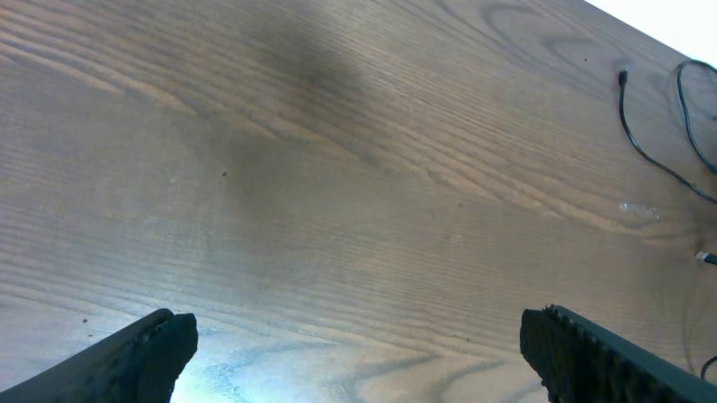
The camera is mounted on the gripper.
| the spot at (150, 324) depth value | 3.1 in |
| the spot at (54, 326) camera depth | 10.6 in |
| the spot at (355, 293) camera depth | 13.9 in |
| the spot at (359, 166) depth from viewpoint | 14.8 in |
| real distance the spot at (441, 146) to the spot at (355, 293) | 7.5 in |
